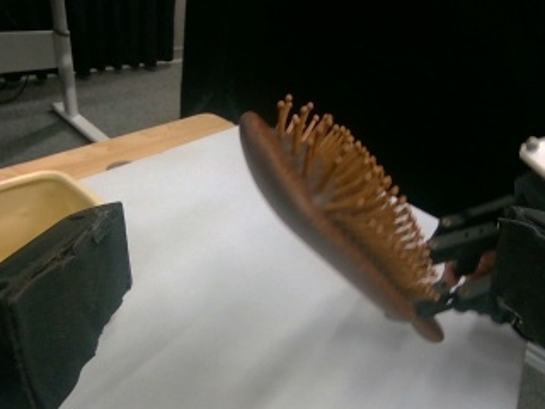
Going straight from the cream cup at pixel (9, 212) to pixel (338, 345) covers 28cm.
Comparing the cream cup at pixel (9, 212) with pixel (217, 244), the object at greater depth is pixel (217, 244).
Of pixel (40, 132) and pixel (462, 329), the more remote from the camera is pixel (40, 132).
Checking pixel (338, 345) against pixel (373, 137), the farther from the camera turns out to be pixel (373, 137).
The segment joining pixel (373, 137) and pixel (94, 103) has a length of 146cm.
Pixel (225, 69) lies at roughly 144cm from the camera.
